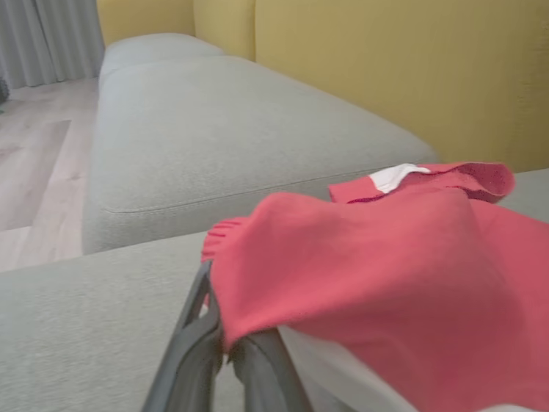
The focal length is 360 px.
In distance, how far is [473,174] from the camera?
1.035 ft

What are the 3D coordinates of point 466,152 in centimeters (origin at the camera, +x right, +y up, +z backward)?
(30.4, 8.4, -62.7)

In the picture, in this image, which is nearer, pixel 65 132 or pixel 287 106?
pixel 287 106

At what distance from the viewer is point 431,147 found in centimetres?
65.7

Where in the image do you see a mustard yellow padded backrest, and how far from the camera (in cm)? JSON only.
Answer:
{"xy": [451, 54], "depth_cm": 62.2}

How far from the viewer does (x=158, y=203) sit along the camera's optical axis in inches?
17.87

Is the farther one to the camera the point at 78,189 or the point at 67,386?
the point at 78,189

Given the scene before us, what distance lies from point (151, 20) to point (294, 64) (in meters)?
1.676

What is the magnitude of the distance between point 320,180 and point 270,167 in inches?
2.83

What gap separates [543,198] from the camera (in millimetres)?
380

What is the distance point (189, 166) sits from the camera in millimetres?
506

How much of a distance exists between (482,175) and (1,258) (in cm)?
105.8

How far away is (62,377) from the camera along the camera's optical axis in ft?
0.603

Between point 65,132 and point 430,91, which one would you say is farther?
point 65,132

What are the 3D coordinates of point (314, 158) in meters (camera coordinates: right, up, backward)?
(0.056, 0.067, -0.542)

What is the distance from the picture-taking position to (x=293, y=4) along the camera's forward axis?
1100 millimetres

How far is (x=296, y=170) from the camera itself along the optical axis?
0.523 meters

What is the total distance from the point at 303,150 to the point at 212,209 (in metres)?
0.171
